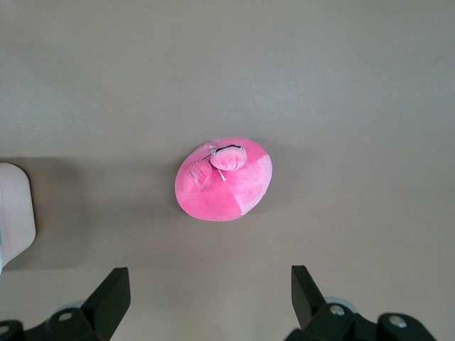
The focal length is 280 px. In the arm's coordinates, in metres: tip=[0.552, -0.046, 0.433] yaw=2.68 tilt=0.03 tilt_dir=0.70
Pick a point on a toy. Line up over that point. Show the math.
Toy: at (223, 179)
Where the gripper would land: (223, 183)
Offset right in the picture ≈ 0.000 m
Offset up in the picture ≈ 0.007 m
Picture right, in the arm's axes = (cos(yaw), sin(yaw)) = (cos(2.68), sin(2.68)) = (-0.895, 0.445)
Picture up, in the arm's axes = (-sin(yaw), cos(yaw)) = (-0.445, -0.895)
Move = offset right × picture right + offset up × picture up = 0.000 × (-0.895, 0.445) + 0.007 × (-0.445, -0.895) = (-0.003, -0.006) m
Goal = tip + move = (0.552, -0.046) + (-0.003, -0.006) = (0.549, -0.052) m
Distance to move = √((-0.003)² + (-0.006)²) = 0.007 m
Lined up to begin with (within 0.02 m)? 0.007 < 0.02, so yes
